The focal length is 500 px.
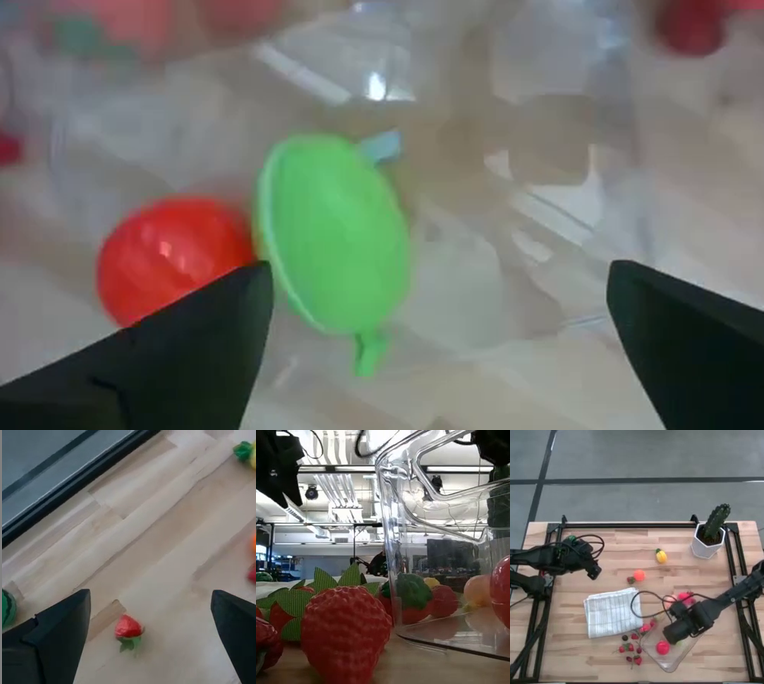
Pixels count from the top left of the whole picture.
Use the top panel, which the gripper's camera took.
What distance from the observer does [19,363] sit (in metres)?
0.247

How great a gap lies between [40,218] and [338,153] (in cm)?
14.6

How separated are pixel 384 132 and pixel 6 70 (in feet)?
0.505

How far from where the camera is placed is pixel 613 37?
6.79 inches

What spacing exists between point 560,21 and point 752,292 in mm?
134

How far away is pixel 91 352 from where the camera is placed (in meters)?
0.068

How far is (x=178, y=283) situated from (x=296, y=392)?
0.092m

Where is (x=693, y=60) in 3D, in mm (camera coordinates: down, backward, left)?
(-56, -171, -113)

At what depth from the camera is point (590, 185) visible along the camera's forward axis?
189 mm

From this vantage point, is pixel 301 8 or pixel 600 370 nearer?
pixel 301 8

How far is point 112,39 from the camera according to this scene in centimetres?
17.4

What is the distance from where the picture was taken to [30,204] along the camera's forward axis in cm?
22.1

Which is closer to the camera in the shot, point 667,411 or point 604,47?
point 667,411

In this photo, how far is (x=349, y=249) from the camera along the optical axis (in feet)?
0.540

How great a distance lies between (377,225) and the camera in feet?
0.557

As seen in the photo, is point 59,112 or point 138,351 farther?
point 59,112

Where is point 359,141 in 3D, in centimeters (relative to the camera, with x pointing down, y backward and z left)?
(-2.9, -19.6, 0.9)
